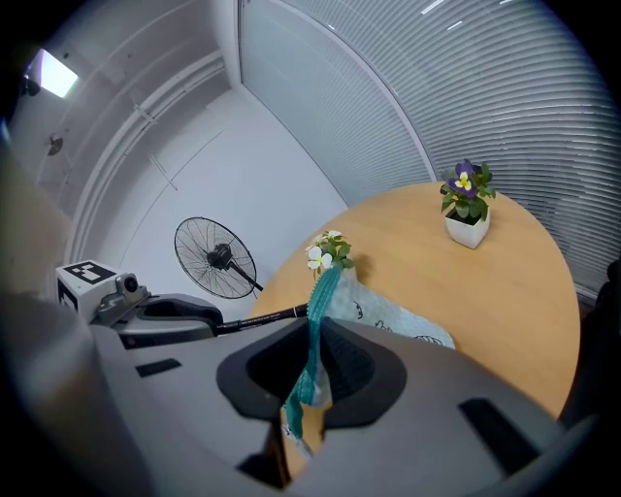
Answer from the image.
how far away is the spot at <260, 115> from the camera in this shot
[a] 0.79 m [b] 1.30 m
b
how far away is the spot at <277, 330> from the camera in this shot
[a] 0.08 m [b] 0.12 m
a
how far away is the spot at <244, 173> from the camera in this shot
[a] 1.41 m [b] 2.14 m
a
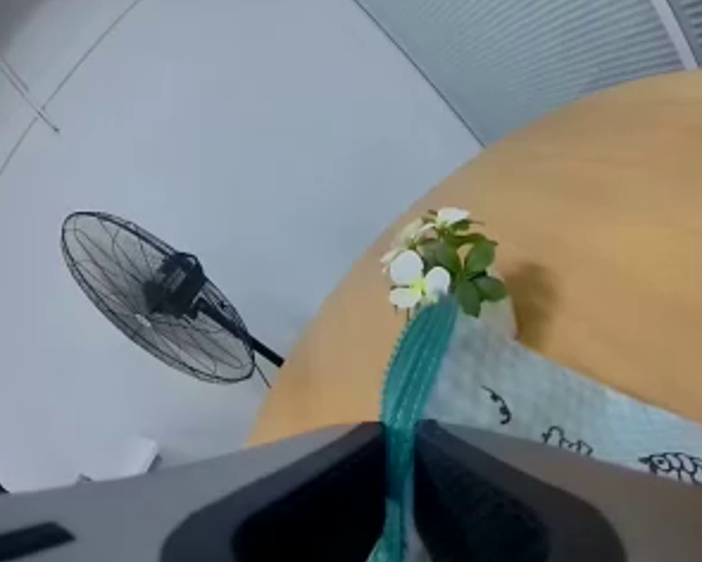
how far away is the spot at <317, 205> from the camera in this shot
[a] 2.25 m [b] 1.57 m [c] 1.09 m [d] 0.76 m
b
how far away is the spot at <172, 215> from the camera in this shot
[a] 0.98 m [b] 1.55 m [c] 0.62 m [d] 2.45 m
b
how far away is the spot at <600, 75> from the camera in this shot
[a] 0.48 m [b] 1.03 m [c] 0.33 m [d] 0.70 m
d
